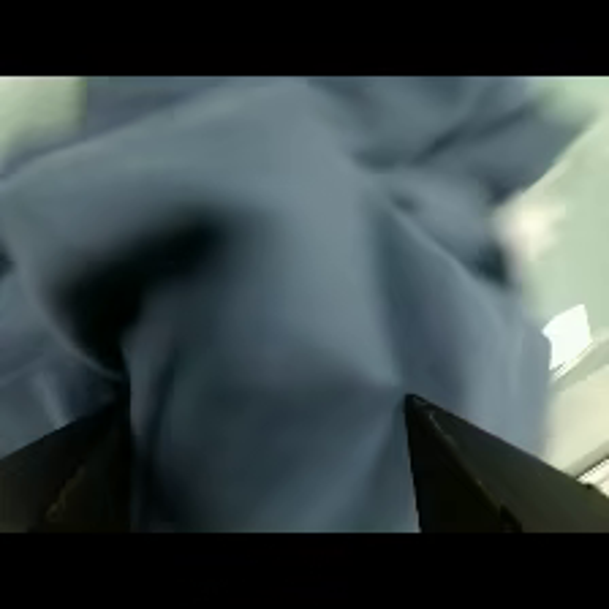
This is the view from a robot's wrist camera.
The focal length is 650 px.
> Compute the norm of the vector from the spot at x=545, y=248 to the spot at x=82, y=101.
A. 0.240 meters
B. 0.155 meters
A
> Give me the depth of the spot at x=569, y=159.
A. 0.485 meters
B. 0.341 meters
B
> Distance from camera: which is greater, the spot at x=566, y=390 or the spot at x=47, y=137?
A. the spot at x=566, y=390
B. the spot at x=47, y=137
A
